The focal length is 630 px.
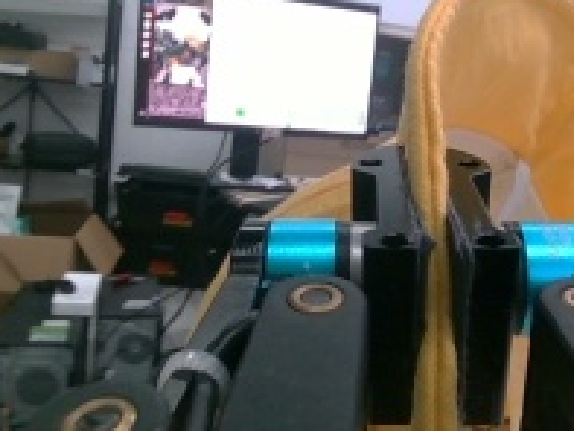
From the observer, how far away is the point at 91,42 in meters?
2.88

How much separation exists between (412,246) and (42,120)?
122.16 inches

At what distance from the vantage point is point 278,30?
1.60 meters

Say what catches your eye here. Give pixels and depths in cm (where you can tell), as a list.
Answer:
- hat (531, 103)
- yellow brim (441, 304): 8.9 cm

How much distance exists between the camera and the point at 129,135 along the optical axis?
115.86 inches

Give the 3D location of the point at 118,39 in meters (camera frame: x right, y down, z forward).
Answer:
(-0.713, -0.755, 2.746)

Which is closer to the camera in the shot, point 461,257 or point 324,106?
point 461,257

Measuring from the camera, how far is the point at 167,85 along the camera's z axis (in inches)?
61.44

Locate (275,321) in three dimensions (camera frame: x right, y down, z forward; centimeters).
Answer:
(-0.1, 1.1, 6.9)

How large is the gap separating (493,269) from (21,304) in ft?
5.16

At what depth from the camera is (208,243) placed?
2676 mm

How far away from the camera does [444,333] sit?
0.09 metres

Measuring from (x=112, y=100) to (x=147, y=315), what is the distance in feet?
4.73

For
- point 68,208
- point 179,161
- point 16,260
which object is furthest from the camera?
point 179,161

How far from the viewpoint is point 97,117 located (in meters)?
2.96

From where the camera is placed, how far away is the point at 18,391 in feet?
4.43

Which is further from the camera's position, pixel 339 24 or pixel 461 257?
pixel 339 24

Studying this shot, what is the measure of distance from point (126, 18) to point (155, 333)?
5.810ft
